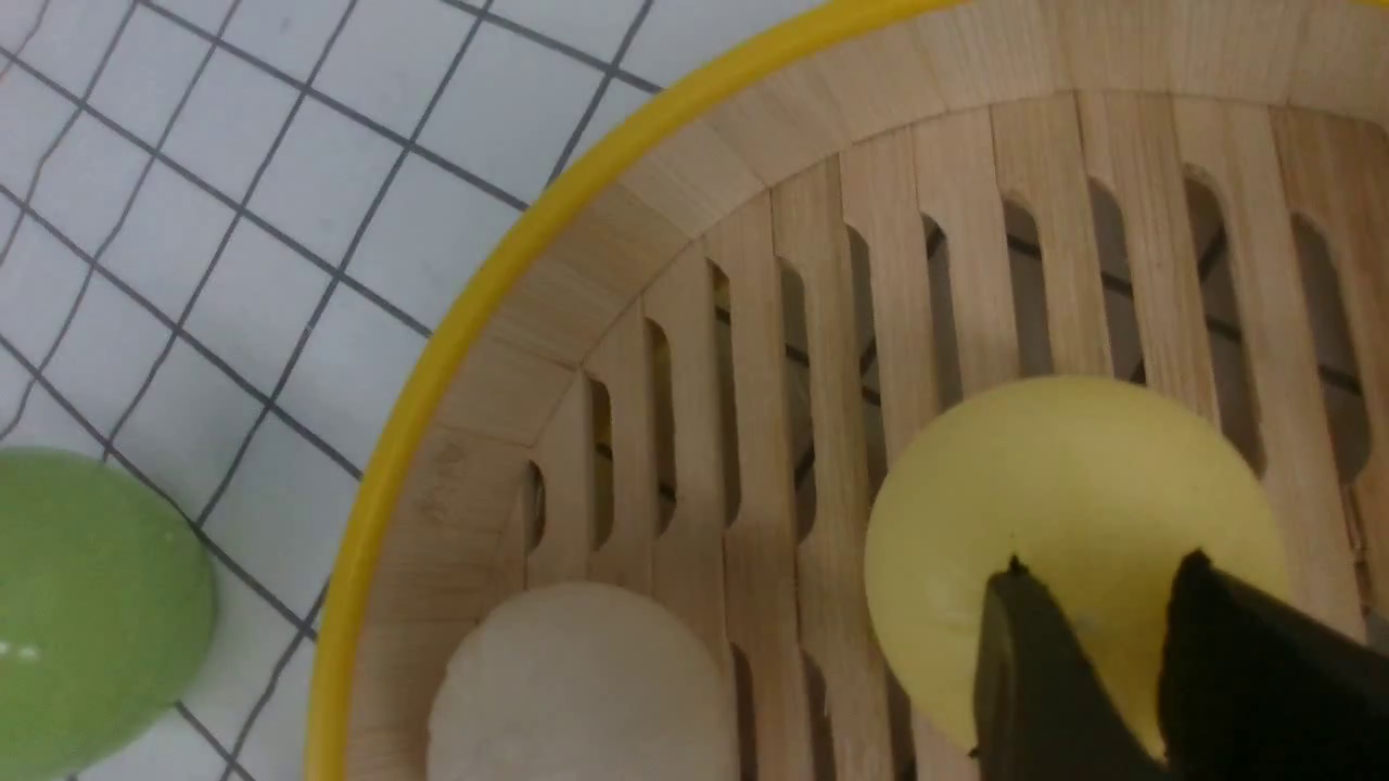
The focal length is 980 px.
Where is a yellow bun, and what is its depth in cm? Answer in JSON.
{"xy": [1068, 473], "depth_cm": 12.0}
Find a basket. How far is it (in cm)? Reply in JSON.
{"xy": [904, 218], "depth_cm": 18.0}
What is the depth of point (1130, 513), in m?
0.12
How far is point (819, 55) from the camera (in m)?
0.16
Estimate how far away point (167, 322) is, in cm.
31.6
